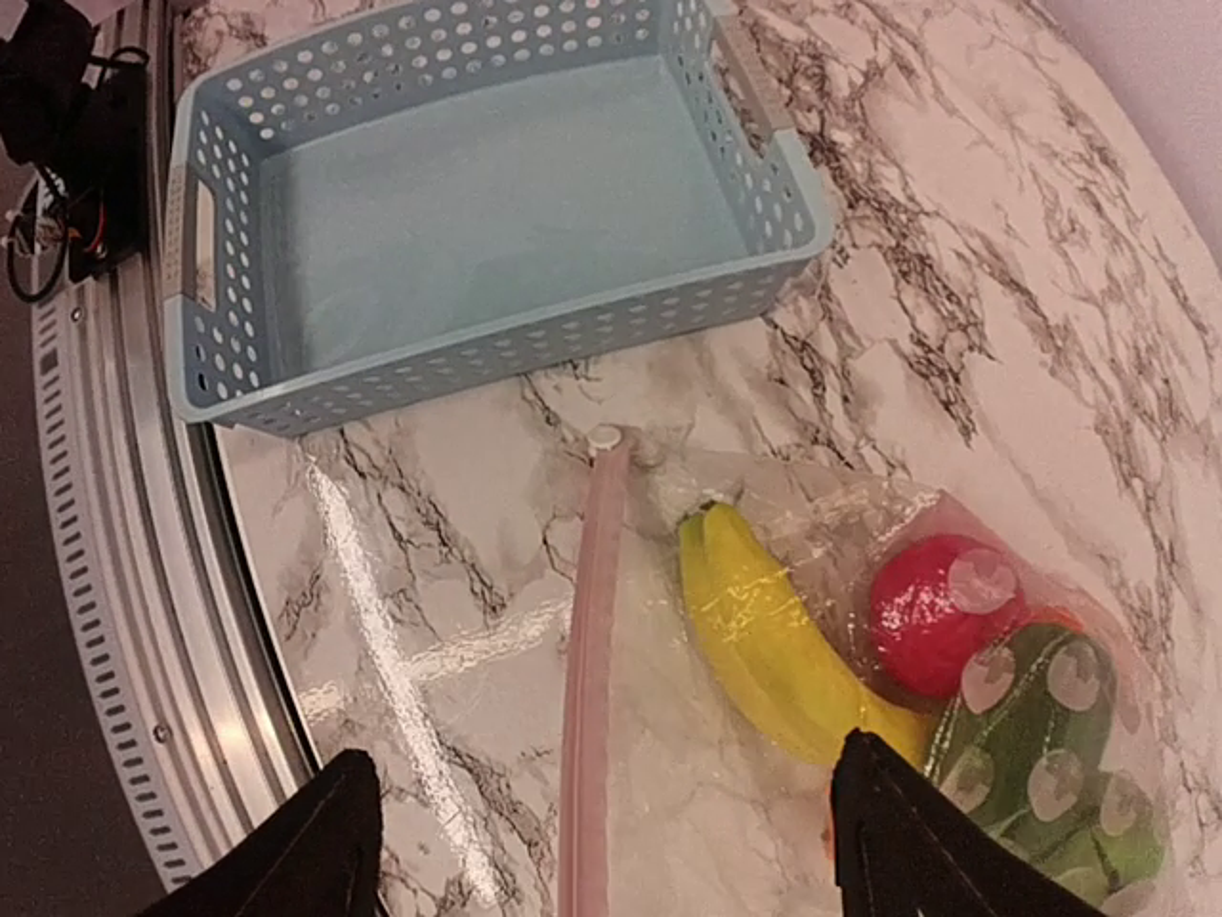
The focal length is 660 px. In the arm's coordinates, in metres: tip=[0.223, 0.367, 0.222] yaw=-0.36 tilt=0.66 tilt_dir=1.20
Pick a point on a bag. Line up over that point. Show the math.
Bag: at (770, 610)
Going straight down, the gripper lands at: (597, 683)
Error right in the image ≈ 0.068 m
Error up in the image ≈ 0.021 m
Image right, in the arm's axes = (cos(yaw), sin(yaw)) = (cos(-0.36), sin(-0.36)) = (0.936, -0.352)
Image up, in the arm's axes = (-sin(yaw), cos(yaw)) = (0.352, 0.936)
Move = error right × image right + error up × image up = 0.068 × (0.936, -0.352) + 0.021 × (0.352, 0.936) = (0.071, -0.004) m
Goal = tip + move = (0.223, 0.367) + (0.071, -0.004) = (0.294, 0.363) m
Length of the move = √(0.071² + (-0.004)²) = 0.071 m
Lined up before moving (within 0.02 m)? 0.071 ≥ 0.02, so no
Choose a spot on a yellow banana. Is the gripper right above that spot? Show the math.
Yellow banana: at (774, 663)
Going straight down, the gripper lands at: (597, 683)
Error right in the image ≈ 0.069 m
Error up in the image ≈ 0.000 m
Image right, in the arm's axes = (cos(yaw), sin(yaw)) = (cos(-0.36), sin(-0.36)) = (0.936, -0.352)
Image up, in the arm's axes = (-sin(yaw), cos(yaw)) = (0.352, 0.936)
Move = error right × image right + error up × image up = 0.069 × (0.936, -0.352) + 0.000 × (0.352, 0.936) = (0.065, -0.024) m
Goal = tip + move = (0.223, 0.367) + (0.065, -0.024) = (0.288, 0.343) m
Length of the move = √(0.065² + (-0.024)²) = 0.069 m
Lined up (within 0.02 m)? 0.069 ≥ 0.02, so no
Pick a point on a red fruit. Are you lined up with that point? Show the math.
Red fruit: at (948, 593)
Going straight down, the gripper lands at: (597, 683)
Error right in the image ≈ 0.133 m
Error up in the image ≈ 0.024 m
Image right, in the arm's axes = (cos(yaw), sin(yaw)) = (cos(-0.36), sin(-0.36)) = (0.936, -0.352)
Image up, in the arm's axes = (-sin(yaw), cos(yaw)) = (0.352, 0.936)
Move = error right × image right + error up × image up = 0.133 × (0.936, -0.352) + 0.024 × (0.352, 0.936) = (0.133, -0.024) m
Goal = tip + move = (0.223, 0.367) + (0.133, -0.024) = (0.356, 0.343) m
Length of the move = √(0.133² + (-0.024)²) = 0.135 m
Lined up (within 0.02 m)? 0.135 ≥ 0.02, so no
